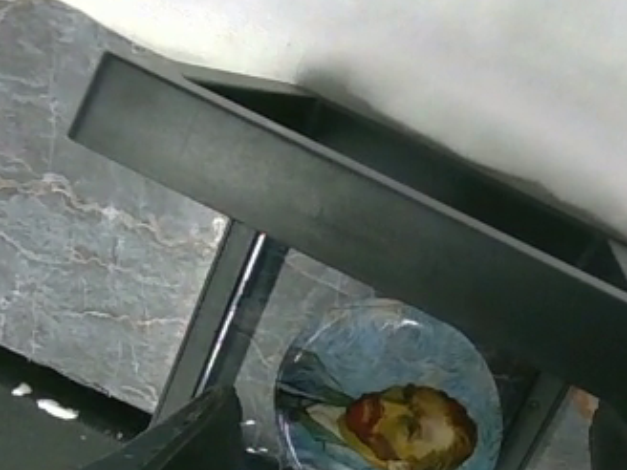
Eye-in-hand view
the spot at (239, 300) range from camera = 167 millimetres.
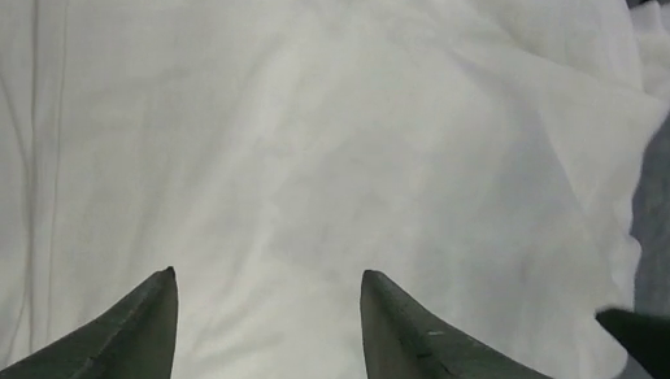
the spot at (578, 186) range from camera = 463 millimetres.
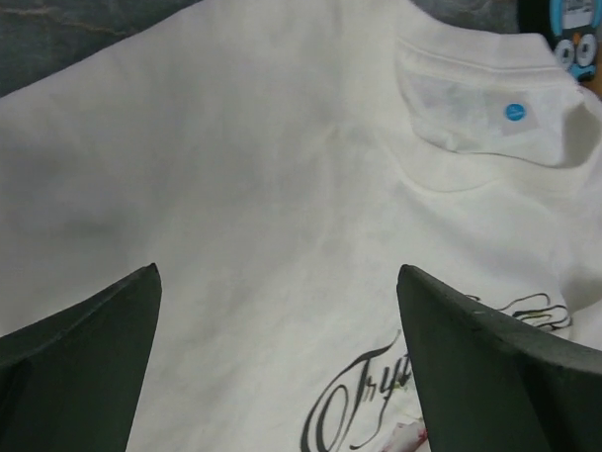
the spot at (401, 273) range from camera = 149 millimetres.
